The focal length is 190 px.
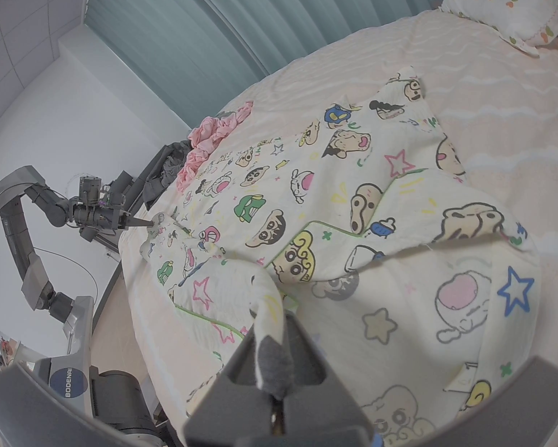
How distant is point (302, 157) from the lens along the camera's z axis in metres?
0.250

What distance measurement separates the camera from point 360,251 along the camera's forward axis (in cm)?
12.6

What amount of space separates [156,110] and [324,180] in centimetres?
295.1

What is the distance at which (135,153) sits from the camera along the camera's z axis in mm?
2023

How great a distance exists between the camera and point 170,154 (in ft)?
2.574

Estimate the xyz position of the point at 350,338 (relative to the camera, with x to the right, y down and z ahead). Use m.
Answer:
(0.047, 0.075, 0.107)

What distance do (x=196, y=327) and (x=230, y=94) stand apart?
2086 mm

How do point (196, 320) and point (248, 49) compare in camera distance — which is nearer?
point (196, 320)

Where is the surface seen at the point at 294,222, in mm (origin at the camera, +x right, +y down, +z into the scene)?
(15, -1, 180)

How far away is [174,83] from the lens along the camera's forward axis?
1.693 m

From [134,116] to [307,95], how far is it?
2716 mm

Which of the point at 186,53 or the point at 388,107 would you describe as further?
the point at 186,53

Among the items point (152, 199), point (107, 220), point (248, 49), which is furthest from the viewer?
point (248, 49)

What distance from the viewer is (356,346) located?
0.334ft

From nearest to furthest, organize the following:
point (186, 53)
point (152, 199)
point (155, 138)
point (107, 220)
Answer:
point (107, 220), point (152, 199), point (186, 53), point (155, 138)

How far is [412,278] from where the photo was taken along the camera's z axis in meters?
0.101

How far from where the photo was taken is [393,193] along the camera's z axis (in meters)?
0.128

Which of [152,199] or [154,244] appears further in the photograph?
[152,199]

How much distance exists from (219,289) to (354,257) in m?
0.117

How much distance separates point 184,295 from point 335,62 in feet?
2.370

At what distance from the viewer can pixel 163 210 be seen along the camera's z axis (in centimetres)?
58.6

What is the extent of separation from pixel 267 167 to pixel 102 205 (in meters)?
0.416

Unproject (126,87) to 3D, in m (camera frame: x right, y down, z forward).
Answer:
(-2.026, -1.808, 1.650)
